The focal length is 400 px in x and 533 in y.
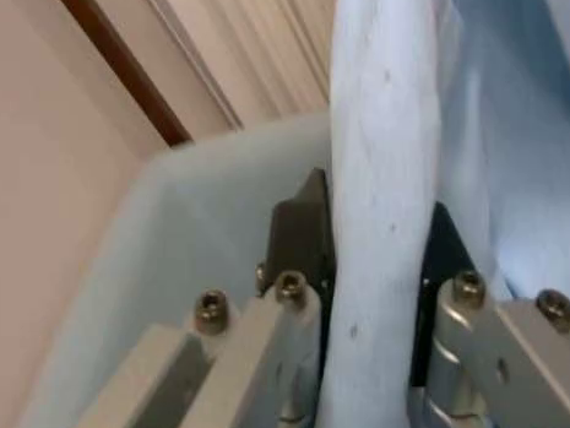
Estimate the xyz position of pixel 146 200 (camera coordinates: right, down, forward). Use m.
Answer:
(-0.244, -0.018, 0.717)

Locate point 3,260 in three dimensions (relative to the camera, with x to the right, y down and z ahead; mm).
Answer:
(-392, 48, 575)

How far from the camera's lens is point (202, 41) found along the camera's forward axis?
3.797 feet

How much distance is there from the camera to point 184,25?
113.3 cm

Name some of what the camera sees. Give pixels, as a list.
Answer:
- cloth (381,212)

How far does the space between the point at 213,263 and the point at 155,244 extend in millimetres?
115

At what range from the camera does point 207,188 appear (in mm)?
752

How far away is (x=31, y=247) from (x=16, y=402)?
0.554ft

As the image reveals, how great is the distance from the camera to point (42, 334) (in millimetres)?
593

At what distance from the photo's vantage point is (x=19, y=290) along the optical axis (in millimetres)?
584

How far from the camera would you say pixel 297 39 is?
1.188 meters

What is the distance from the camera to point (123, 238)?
2.177ft

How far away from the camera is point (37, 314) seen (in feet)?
1.958

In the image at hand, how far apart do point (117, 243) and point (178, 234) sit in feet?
0.326
